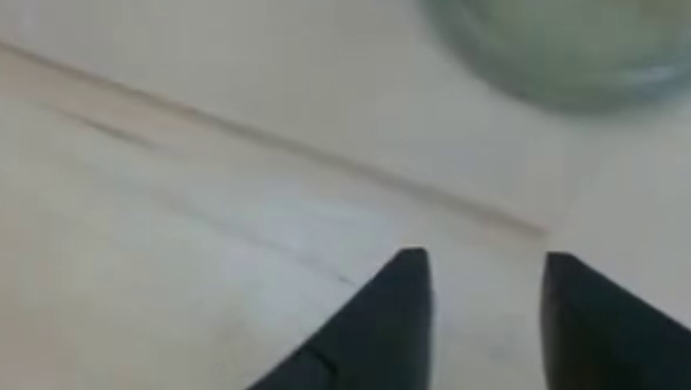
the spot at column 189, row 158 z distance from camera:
5.8 inches.
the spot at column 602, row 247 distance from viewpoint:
5.3 inches.
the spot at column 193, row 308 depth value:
5.4 inches.
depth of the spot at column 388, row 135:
5.7 inches.
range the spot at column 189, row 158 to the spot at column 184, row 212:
0.4 inches.
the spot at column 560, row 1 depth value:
6.0 inches.
